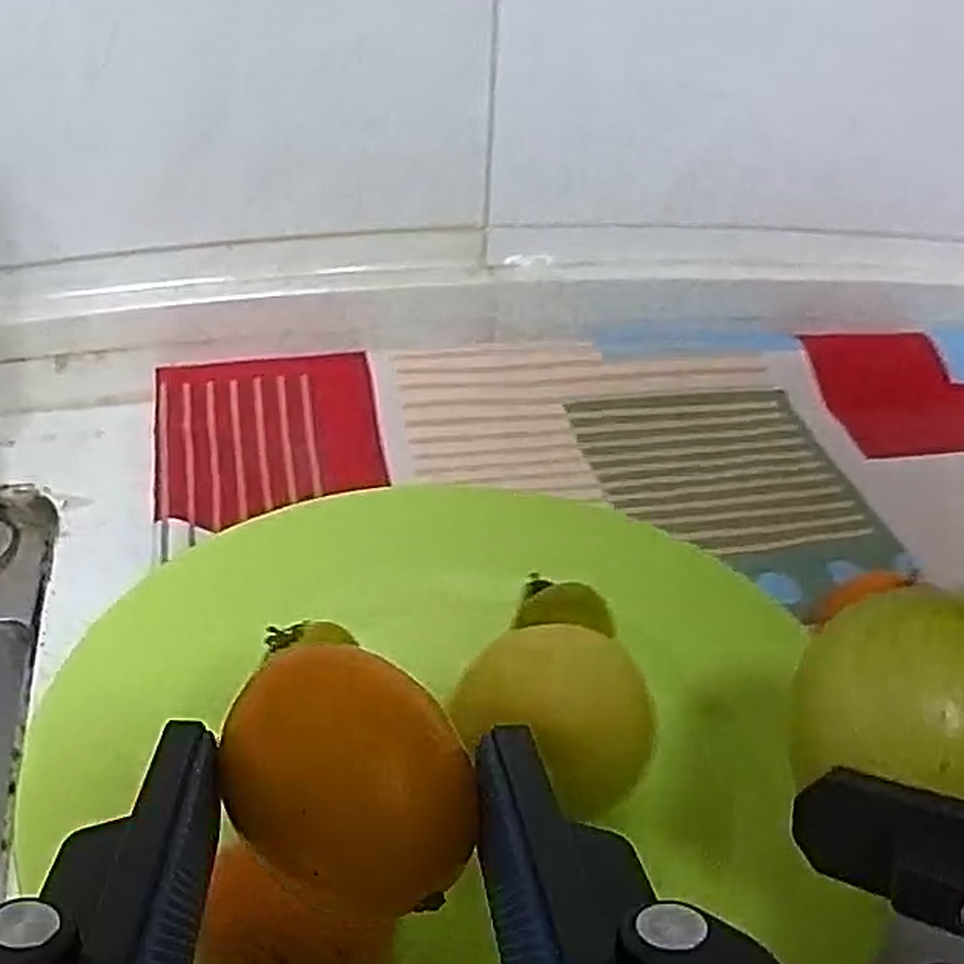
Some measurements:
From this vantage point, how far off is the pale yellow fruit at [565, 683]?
Approximately 20.6 cm.
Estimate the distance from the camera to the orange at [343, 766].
Approximately 11.0 cm.
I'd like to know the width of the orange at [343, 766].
Approximately 3.6 cm.
